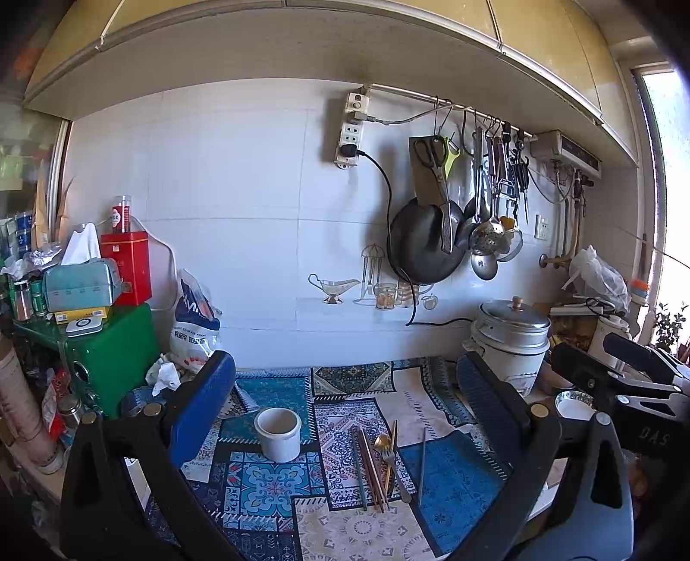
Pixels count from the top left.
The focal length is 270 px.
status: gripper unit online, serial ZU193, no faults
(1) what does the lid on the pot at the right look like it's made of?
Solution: Metal, possibly with glass
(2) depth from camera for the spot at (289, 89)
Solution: 551 millimetres
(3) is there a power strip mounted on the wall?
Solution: Yes, there's a white power strip on the tiled wall.
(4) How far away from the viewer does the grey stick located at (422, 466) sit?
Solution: 441 millimetres
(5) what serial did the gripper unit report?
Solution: ZU193
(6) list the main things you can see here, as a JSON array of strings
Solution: ["white cup", "chopsticks", "fork", "spoon", "patterned tablecloth", "lidded pot", "wok", "ladles", "scissors", "power strip", "red box", "green box", "plastic bags", "wall cabinets", "window"]
